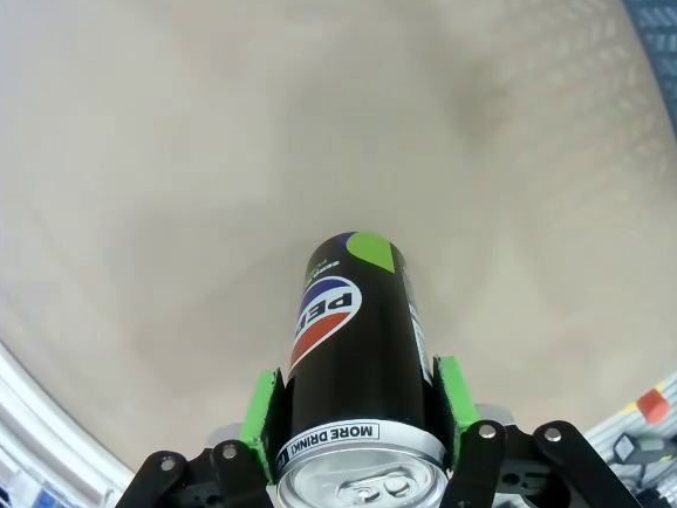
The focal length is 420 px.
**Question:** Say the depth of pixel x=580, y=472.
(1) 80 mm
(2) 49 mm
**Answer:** 1

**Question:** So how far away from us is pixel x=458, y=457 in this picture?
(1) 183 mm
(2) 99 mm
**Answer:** 2

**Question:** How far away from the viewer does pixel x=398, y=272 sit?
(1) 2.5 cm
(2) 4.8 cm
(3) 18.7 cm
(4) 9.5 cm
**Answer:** 3

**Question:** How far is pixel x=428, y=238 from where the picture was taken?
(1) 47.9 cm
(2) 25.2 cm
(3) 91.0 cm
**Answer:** 2

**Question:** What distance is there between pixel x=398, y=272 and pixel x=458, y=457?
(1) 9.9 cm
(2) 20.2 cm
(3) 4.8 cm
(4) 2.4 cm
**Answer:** 1

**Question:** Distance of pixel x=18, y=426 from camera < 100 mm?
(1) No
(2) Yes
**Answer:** 1

